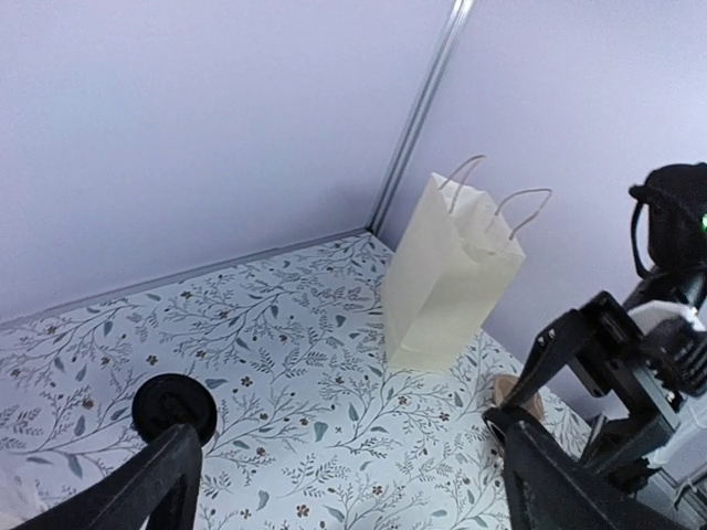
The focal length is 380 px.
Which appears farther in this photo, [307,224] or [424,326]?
[307,224]

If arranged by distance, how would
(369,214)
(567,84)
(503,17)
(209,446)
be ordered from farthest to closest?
(369,214)
(503,17)
(567,84)
(209,446)

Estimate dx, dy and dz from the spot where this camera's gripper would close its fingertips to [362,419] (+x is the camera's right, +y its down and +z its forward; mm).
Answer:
(18, 182, 424)

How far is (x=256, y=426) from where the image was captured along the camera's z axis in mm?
456

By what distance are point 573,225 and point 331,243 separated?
20.54 inches

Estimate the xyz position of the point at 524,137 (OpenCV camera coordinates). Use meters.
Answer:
(0.347, -0.244, 0.671)

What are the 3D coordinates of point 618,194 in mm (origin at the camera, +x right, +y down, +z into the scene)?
(489, -118, 563)

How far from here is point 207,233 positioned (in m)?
0.64

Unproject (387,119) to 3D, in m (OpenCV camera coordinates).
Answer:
(0.080, -0.305, 0.781)

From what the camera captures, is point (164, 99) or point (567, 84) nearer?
point (164, 99)

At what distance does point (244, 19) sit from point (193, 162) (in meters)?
0.23

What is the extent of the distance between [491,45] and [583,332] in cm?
69.4

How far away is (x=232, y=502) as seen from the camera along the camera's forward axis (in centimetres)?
36.2

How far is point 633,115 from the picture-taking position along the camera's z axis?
0.51 meters

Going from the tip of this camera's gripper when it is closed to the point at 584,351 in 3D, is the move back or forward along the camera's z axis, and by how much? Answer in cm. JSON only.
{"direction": "forward", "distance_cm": 13.2}

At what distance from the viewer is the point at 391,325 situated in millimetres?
641

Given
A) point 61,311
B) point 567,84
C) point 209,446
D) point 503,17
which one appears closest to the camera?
point 209,446

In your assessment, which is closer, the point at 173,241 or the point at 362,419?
the point at 362,419

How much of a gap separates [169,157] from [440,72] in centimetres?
59.6

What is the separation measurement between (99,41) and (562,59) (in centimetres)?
75.2

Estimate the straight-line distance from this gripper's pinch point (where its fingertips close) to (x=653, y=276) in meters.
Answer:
0.27

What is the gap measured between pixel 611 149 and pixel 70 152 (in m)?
0.86

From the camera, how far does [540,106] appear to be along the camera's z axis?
629mm

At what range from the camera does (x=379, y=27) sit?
0.60 meters

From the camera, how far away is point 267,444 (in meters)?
0.44

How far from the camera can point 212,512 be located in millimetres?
345

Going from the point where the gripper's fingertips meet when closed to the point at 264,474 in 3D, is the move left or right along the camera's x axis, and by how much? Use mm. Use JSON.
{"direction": "left", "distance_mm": 107}
